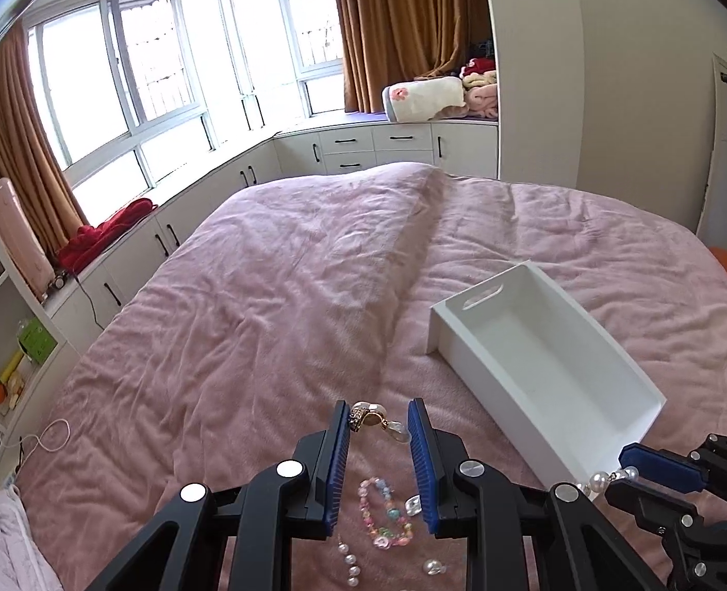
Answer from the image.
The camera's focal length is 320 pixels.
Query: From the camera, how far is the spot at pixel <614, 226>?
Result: 63.5 centimetres, roughly.
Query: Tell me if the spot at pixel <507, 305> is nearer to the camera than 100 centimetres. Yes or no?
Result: yes
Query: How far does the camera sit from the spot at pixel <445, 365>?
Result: It's roughly 43.0 centimetres from the lens.
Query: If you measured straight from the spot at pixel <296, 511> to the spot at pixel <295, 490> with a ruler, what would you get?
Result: They're about 0.7 centimetres apart.
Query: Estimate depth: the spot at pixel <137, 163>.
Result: I'd estimate 160.4 centimetres.
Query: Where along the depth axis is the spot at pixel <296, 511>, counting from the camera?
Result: It's 6.4 centimetres away.
